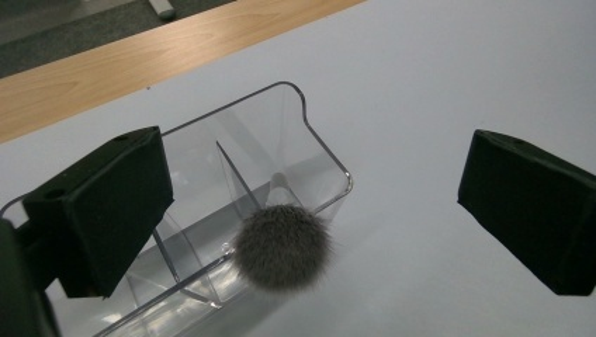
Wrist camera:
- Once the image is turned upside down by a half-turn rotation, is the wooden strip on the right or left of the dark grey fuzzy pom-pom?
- Right
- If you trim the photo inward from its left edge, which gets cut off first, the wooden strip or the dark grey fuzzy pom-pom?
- The wooden strip
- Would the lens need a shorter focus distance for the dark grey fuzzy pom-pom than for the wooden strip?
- Yes
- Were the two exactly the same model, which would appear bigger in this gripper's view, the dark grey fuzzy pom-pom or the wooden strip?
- The dark grey fuzzy pom-pom
